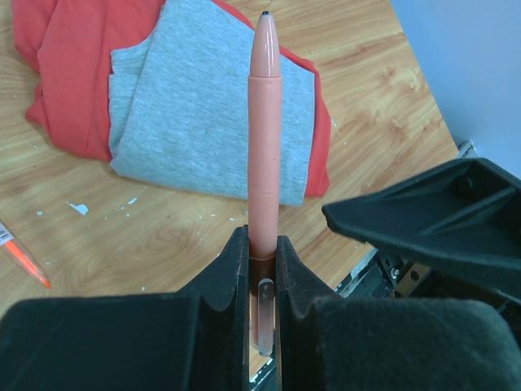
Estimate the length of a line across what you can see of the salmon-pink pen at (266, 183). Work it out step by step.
Real size ≈ 1.1 cm
Edge pixels: (247, 183), (278, 183)
Size in the image = 278 - 247 = 31 px
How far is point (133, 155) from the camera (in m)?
0.264
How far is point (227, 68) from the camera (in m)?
0.319
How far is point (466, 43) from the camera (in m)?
0.579
